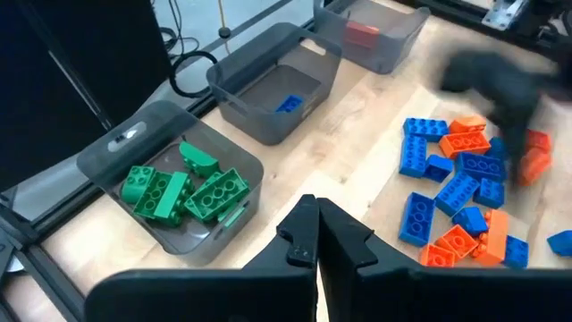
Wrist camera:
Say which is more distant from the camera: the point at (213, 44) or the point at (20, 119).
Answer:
The point at (213, 44) is the farther one.
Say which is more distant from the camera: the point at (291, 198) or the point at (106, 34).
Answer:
The point at (106, 34) is the farther one.
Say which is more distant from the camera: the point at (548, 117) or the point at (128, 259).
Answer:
The point at (548, 117) is the farther one.
